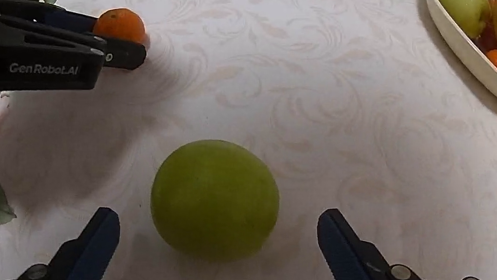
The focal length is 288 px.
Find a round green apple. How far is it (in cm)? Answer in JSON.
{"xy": [215, 200], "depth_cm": 9.5}
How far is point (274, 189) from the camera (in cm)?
11.0
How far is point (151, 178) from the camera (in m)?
0.152
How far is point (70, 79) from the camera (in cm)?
10.9
